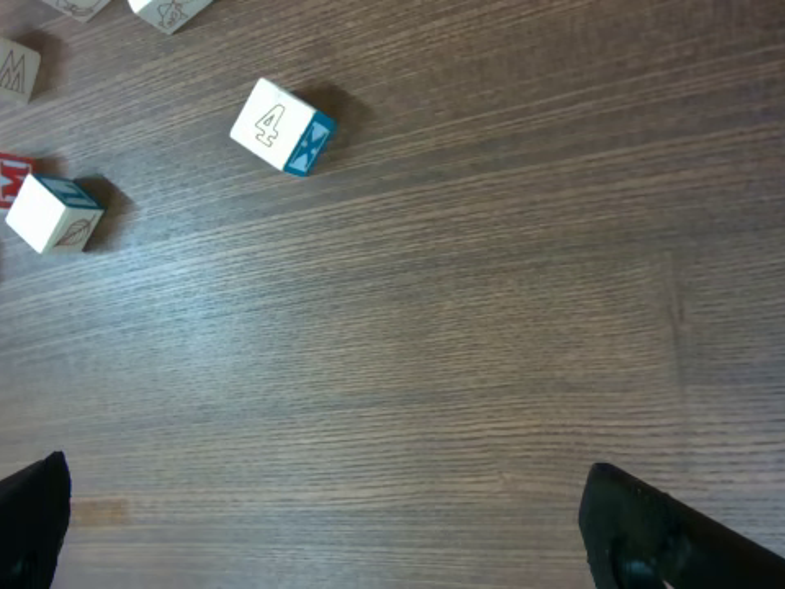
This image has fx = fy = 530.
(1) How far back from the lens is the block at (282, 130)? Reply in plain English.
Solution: Depth: 9.0 inches.
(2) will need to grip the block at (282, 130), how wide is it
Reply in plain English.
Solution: About 1.5 inches, judging by the image.
